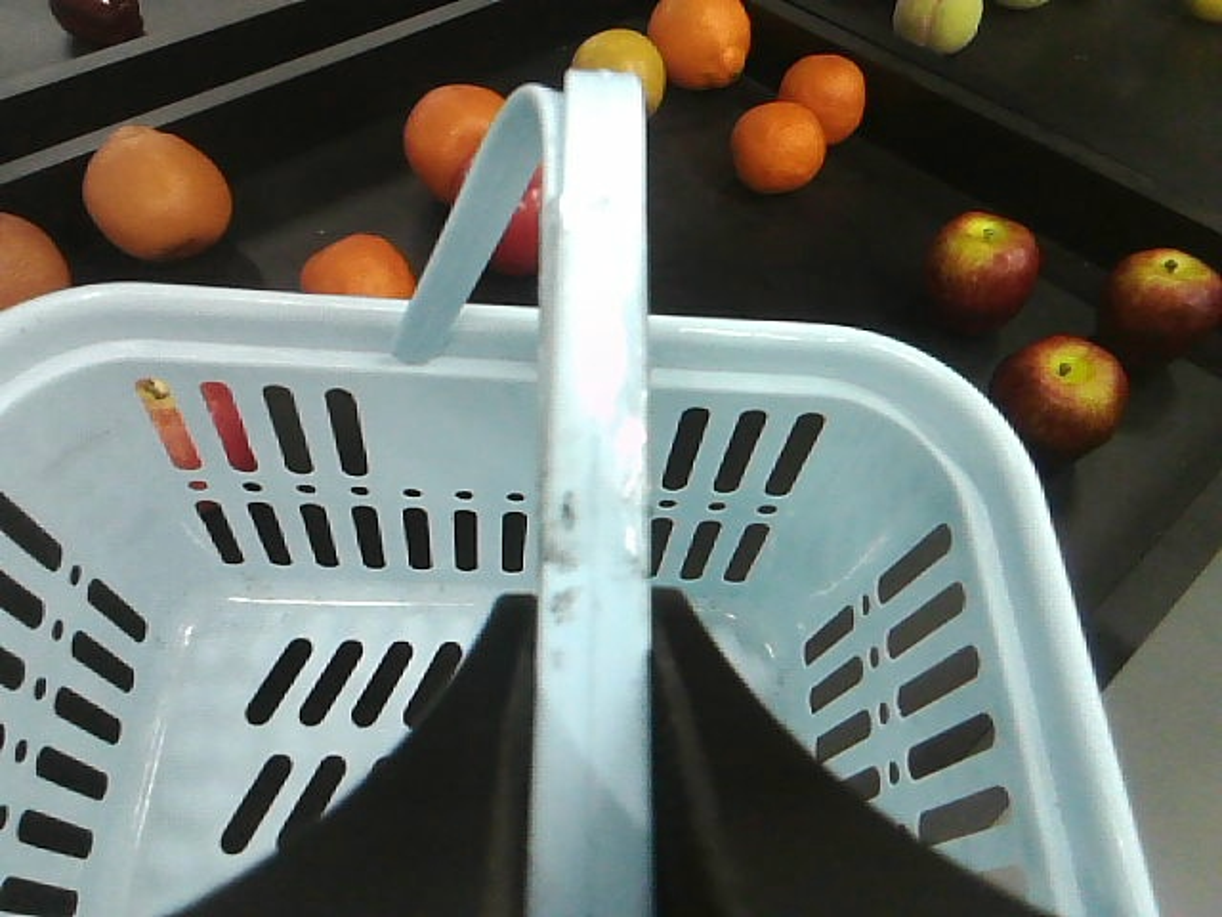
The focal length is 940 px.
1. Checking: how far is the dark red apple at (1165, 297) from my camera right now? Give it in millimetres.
About 611 millimetres from the camera.
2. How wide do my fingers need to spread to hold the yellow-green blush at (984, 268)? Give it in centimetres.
About 7.1 centimetres.
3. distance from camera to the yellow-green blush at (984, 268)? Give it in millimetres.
628 millimetres or so.
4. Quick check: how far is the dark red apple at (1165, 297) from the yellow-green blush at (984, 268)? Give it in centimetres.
Around 11.2 centimetres.
